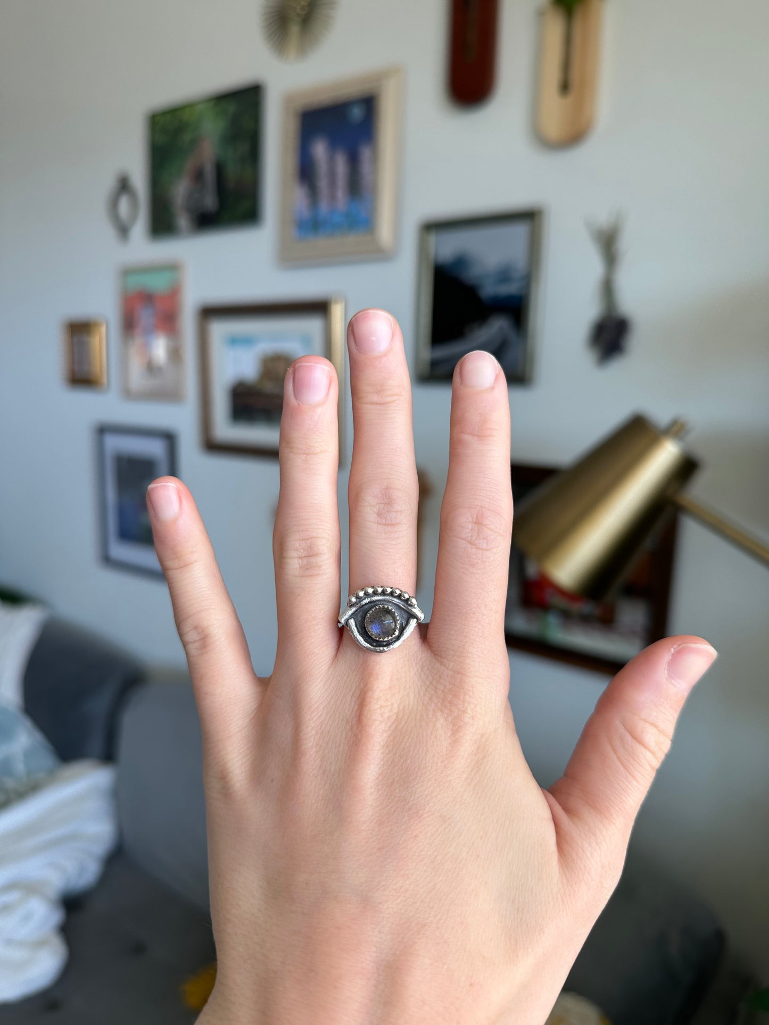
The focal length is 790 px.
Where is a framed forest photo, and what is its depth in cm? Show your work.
Position in the image: (206, 164)
Edge pixels: (179, 234), (236, 89)
Size in pixels = sqrt((236 - 179)^2 + (234 - 89)^2) = 156 px
Actual size ≈ 29.8 cm
Depth = focal length * actual size / size in pixels = 790 * 29.8 / 156 = 150.9 cm
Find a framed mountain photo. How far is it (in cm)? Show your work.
Position in the image: (479, 292)
Edge pixels: (448, 380), (495, 214)
Size in pixels = sqrt((495 - 448)^2 + (380 - 214)^2) = 173 px
Actual size ≈ 26.3 cm
Depth = focal length * actual size / size in pixels = 790 * 26.3 / 173 = 120.1 cm
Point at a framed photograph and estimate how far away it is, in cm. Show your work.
Position in the image: (580, 615)
Edge pixels: (511, 580), (667, 625)
Size in pixels = sqrt((667 - 511)^2 + (625 - 580)^2) = 162 px
Actual size ≈ 24.2 cm
Depth = focal length * actual size / size in pixels = 790 * 24.2 / 162 = 118.0 cm
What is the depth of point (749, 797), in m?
1.078
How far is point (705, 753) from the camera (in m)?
1.103
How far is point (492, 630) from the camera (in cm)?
59.0
